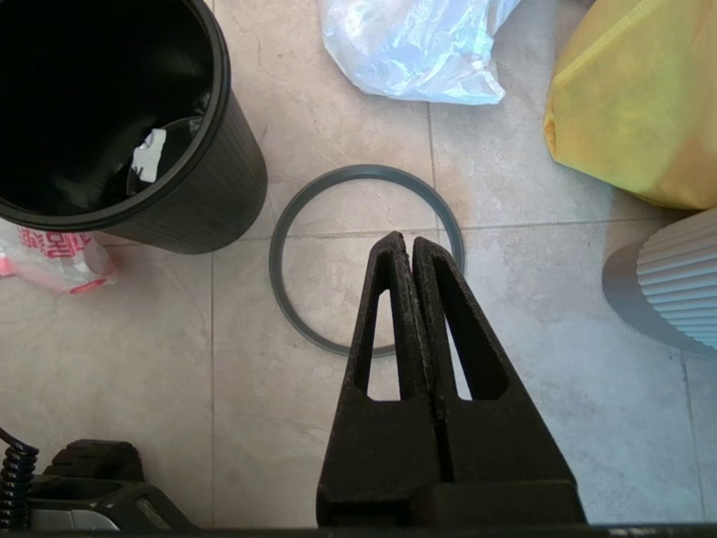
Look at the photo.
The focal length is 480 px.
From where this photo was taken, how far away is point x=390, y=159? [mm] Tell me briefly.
Roughly 650 mm from the viewpoint.
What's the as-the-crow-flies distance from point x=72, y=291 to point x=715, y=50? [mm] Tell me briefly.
I get 658 mm.
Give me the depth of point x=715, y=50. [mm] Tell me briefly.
Looks like 377 mm.
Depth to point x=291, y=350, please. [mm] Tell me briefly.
Roughly 624 mm from the viewpoint.
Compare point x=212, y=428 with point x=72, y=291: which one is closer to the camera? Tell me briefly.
It looks like point x=72, y=291 is nearer.
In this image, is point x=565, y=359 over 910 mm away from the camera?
No
